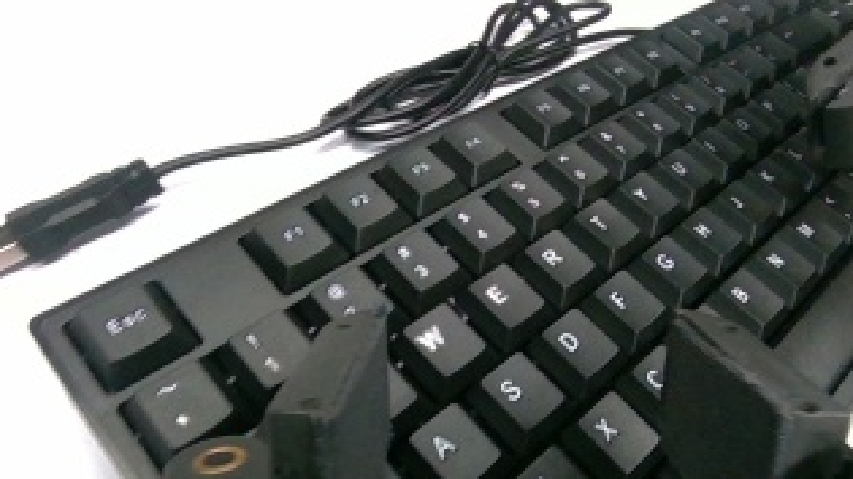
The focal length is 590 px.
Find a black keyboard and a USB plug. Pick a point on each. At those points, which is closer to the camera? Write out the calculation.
Black keyboard: at (621, 201), depth ≈ 16.2 cm
USB plug: at (39, 228), depth ≈ 13.7 cm
Compare the depths: 13.7 < 16.2
Closer to the camera: USB plug
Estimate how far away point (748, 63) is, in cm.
21.2
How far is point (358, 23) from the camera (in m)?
0.224
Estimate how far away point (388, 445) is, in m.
0.113
